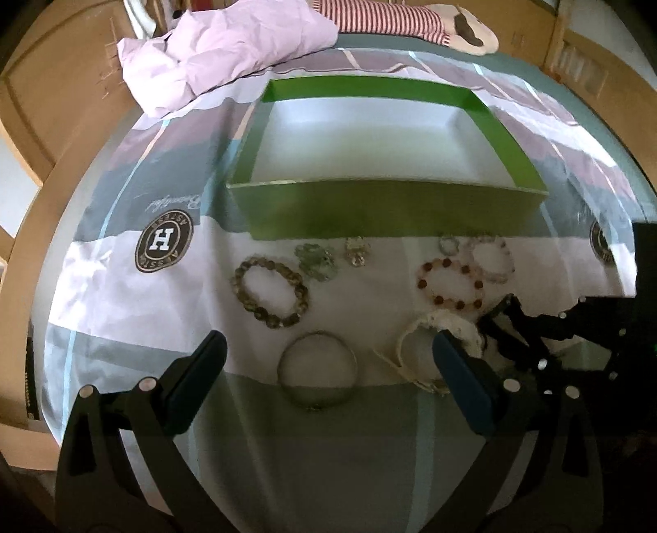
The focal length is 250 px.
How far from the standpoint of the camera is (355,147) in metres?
0.282

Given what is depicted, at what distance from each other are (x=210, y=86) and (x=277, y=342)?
51.2 cm

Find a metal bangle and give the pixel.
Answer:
(316, 369)

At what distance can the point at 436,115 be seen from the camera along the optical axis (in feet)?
0.965

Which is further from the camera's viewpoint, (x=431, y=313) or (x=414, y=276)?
(x=414, y=276)

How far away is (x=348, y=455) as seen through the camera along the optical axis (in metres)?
0.140

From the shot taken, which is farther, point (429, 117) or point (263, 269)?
point (429, 117)

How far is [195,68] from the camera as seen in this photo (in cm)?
33.8

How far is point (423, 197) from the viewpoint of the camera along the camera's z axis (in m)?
0.174

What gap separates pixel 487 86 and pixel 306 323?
685 mm

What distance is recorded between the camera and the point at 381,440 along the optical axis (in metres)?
0.144

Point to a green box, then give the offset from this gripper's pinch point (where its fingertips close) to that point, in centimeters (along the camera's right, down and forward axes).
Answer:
(386,204), offset (4.3, -7.6, 5.3)

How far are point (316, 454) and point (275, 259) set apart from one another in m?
0.161

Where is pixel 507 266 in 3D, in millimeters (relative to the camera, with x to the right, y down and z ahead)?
(176, 6, 204)

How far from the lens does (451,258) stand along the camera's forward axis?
8.32 inches

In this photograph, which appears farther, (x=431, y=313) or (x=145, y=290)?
(x=145, y=290)

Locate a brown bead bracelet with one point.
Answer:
[269,291]

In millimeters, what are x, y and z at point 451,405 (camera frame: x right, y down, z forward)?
(93, 111, 152)

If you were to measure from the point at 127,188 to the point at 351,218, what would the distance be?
0.338 metres

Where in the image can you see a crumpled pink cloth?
(230, 44)

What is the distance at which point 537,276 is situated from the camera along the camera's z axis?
19.7 cm
